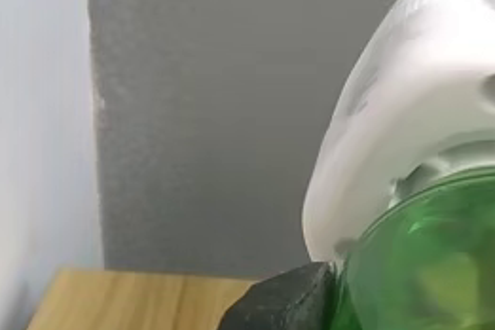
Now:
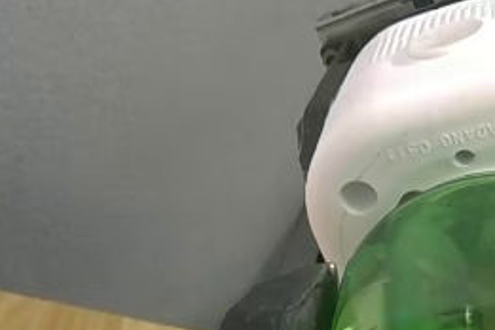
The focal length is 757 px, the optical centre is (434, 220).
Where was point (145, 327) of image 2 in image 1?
hidden
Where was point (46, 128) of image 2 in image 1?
[228, 120]
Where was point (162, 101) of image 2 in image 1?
[326, 74]
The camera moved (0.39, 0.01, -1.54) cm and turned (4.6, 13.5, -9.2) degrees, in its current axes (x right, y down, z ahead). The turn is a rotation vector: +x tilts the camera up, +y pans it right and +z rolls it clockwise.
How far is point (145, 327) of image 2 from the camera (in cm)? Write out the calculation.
Match in image 1: hidden, so can't triangulate
Estimated depth ≈ 48.0 cm
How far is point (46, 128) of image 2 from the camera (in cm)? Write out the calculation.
Match in image 1: (228, 120)
Lens distortion: small
With the camera's turn undone = (228, 120) rotated by (-4.6, -13.5, 9.2) degrees = (39, 125)
Shift in x = 39 - 46 = -7 px, too small to triangulate
Estimated depth ≈ 63.3 cm
